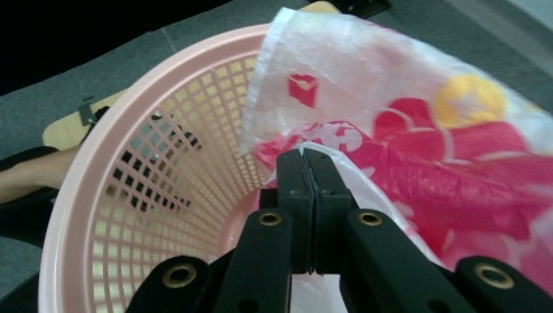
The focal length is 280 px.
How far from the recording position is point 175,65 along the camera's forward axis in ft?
0.665

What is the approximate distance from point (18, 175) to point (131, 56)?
109.3 centimetres

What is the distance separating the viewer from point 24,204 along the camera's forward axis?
0.388 metres

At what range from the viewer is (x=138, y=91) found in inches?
7.57

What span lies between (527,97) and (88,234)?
1592 mm

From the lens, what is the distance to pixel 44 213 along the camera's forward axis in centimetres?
45.5

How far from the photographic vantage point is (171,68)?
202 mm

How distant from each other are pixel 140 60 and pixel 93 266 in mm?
1315

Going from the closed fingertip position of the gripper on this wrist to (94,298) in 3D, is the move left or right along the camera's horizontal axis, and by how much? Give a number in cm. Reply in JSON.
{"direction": "left", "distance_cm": 11.2}

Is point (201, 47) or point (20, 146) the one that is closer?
point (201, 47)

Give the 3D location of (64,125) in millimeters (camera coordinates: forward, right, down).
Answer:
(484, -364, -52)

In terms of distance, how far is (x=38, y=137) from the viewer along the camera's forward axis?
3.651 feet

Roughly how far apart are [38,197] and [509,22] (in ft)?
6.248

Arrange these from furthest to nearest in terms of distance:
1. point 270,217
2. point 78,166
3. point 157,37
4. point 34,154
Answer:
point 157,37 → point 34,154 → point 78,166 → point 270,217

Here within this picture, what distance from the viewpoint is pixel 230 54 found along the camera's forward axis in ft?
0.721

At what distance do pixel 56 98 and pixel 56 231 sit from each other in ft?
4.423

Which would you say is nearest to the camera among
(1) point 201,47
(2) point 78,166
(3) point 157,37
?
(2) point 78,166

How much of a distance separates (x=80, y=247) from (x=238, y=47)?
17.0 cm

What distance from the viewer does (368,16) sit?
1.423 metres

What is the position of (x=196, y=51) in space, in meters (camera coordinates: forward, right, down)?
(0.207, -0.058, -0.077)

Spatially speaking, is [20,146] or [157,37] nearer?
[20,146]

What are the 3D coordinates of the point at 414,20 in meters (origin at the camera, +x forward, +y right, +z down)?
(1.414, 0.694, -0.683)

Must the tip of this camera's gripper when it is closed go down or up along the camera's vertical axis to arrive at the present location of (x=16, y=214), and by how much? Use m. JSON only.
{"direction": "down", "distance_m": 0.075}

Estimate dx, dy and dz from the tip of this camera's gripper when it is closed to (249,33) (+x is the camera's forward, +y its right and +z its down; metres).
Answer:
(0.104, -0.029, -0.101)

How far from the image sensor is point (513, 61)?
4.189ft

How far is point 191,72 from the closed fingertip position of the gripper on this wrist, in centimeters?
14.2

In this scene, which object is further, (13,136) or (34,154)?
(13,136)
